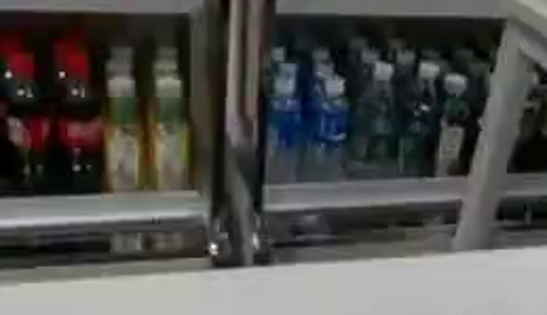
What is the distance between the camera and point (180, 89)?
109.5 cm
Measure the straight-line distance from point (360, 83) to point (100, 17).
44.3 cm
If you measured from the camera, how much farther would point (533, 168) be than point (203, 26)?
24.4 cm
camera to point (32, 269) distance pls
110.9 cm
